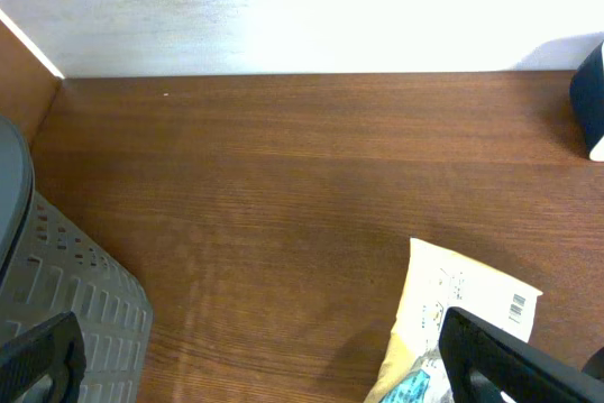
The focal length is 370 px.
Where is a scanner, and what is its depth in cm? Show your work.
Pixel: (603, 100)
Edges: (595, 48), (595, 159)
Size in pixels = 159 - 48 = 111 px
Physical size ≈ 13.2 cm
Distance from the camera = focal length * physical size / size in pixels = 370 * 13.2 / 111 = 44.0 cm
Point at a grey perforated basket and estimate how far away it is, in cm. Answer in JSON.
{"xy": [5, 268], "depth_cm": 17.6}
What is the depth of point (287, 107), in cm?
54.0
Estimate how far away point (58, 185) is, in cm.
55.5
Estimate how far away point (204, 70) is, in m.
0.596
